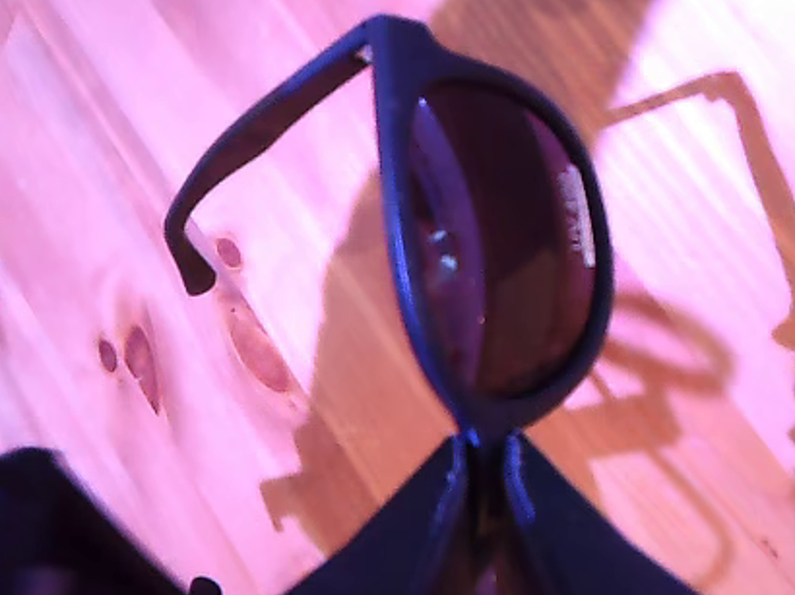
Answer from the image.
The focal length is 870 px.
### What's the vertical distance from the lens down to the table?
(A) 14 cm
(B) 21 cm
B

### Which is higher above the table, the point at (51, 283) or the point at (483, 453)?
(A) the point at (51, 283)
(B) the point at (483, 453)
B

